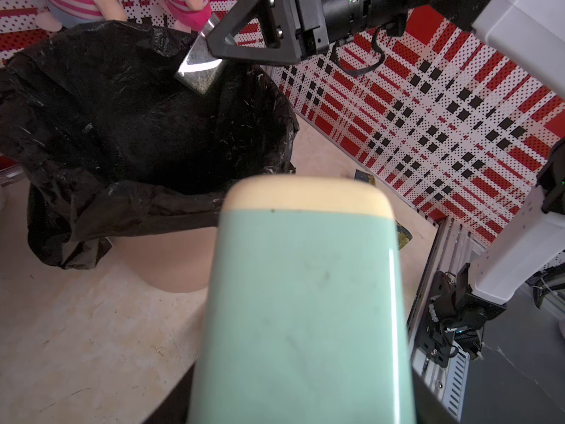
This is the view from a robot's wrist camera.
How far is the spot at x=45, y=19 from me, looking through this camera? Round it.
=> 36 centimetres.
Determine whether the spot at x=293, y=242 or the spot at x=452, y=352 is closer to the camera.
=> The spot at x=293, y=242.
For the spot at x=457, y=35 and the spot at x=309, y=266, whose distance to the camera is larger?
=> The spot at x=457, y=35.
